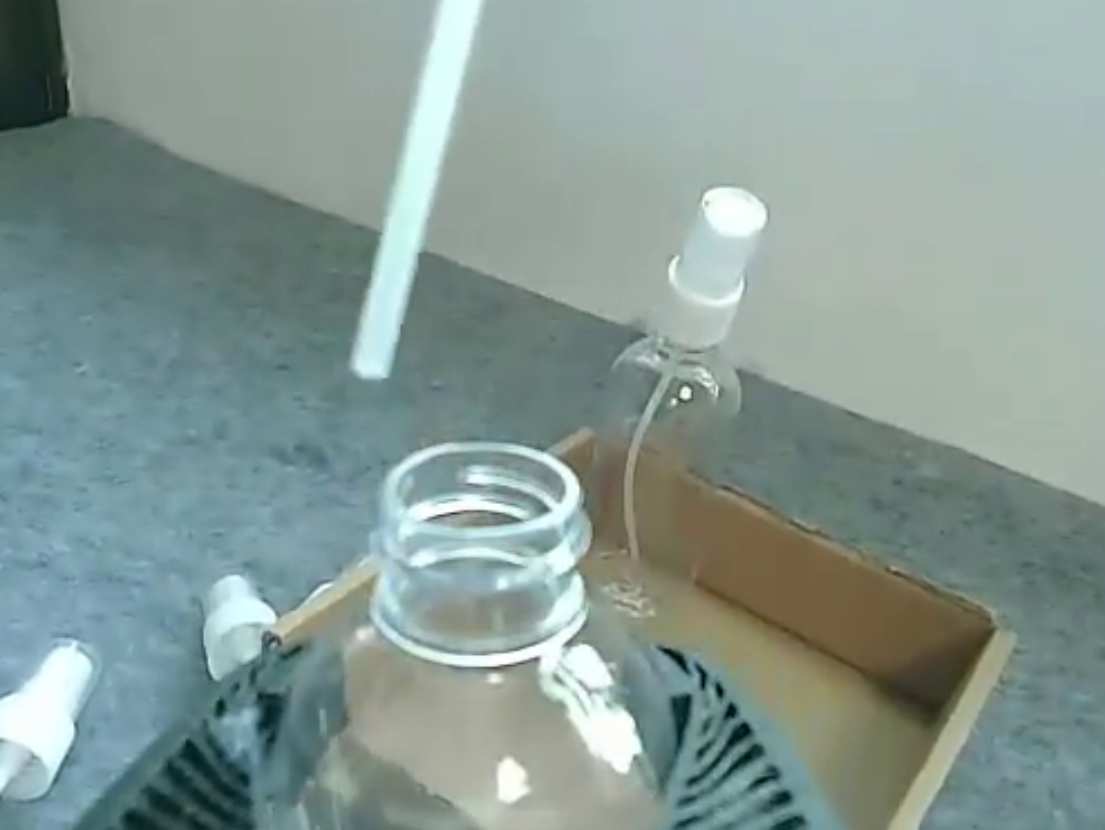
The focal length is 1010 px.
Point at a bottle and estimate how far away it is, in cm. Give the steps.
Pixel: (461, 770)
Endpoints: (280, 723), (672, 723)
Apparent span = 672 − 280 = 392 px
True span ≈ 3.9 cm
Distance from the camera = focal length × true span / apparent span = 1010 × 3.9 / 392 = 10.0 cm
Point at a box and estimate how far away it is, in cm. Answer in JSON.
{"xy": [875, 667], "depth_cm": 32.5}
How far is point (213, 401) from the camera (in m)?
0.43
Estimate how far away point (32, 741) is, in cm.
25.4
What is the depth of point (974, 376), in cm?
44.2
